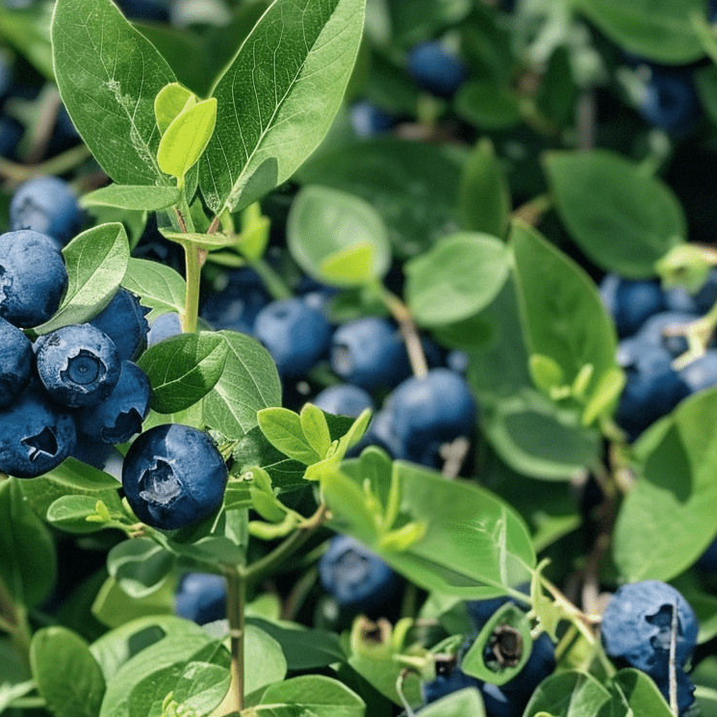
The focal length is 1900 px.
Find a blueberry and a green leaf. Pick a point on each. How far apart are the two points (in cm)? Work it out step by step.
Blueberry: pixel (173, 476), depth ≈ 23.0 cm
Green leaf: pixel (284, 85), depth ≈ 24.5 cm
Difference in the image plane ≈ 5.1 cm
Depth difference = 24.5 − 23.0 = 1.5 cm
Straight-line distance = √(difference in the image plane² + depth difference²) = √(5.1² + 1.5²) = 5.3 cm
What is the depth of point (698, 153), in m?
0.374
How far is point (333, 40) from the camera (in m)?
0.244
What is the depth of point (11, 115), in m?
0.382
